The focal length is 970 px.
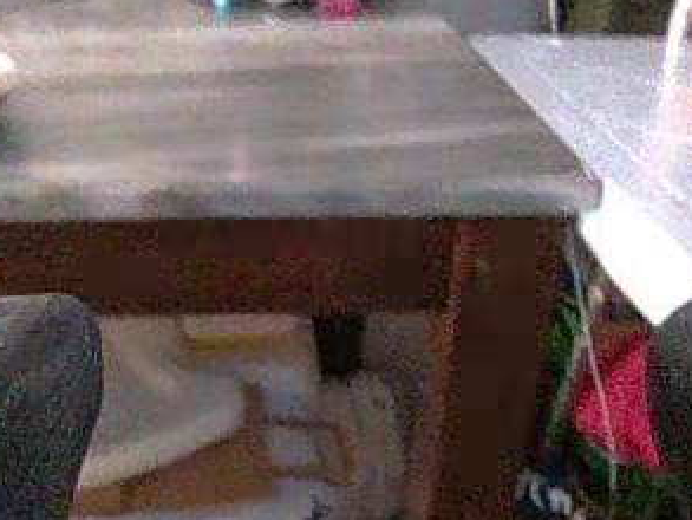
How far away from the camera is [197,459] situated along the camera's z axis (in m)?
0.990

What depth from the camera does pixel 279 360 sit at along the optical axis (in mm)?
1105

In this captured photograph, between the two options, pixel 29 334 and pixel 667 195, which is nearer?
pixel 29 334

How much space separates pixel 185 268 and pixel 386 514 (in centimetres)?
62.7

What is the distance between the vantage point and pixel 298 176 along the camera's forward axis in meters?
0.509

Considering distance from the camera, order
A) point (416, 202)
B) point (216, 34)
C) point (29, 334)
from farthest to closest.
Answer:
point (216, 34) → point (416, 202) → point (29, 334)

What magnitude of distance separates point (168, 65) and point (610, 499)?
0.666m

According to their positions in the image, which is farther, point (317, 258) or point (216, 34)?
point (216, 34)

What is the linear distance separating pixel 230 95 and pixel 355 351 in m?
0.658

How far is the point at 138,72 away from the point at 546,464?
2.112 ft

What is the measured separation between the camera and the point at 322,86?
65.6 centimetres

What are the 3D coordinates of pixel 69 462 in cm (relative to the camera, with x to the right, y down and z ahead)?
(-2.7, 1.9, 9.1)

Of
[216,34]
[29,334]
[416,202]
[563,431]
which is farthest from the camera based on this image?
[563,431]

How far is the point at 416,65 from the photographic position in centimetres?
71.7

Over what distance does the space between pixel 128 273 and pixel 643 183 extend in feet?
0.941

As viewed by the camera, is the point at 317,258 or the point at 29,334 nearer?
the point at 29,334

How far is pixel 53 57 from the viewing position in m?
0.688

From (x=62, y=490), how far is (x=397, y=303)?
0.482 metres

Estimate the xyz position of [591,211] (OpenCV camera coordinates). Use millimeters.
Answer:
(134, -27, 529)

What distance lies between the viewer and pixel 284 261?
0.539 meters

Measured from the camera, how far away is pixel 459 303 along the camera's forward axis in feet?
1.856

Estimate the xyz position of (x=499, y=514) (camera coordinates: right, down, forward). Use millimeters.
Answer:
(105, 174, 656)

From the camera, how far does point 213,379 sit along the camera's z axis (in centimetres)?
104.4
